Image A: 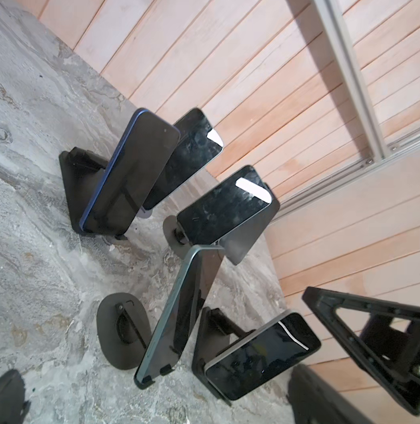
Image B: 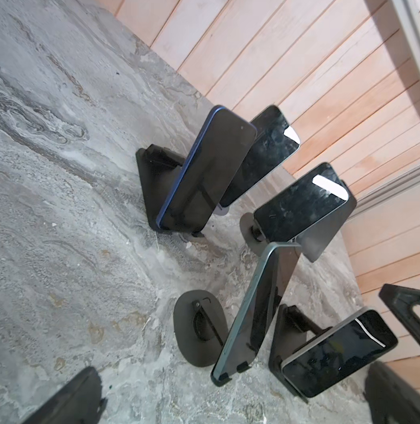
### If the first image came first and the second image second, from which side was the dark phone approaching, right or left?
left

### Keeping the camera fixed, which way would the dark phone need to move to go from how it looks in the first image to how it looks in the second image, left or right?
right

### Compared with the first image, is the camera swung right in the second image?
no

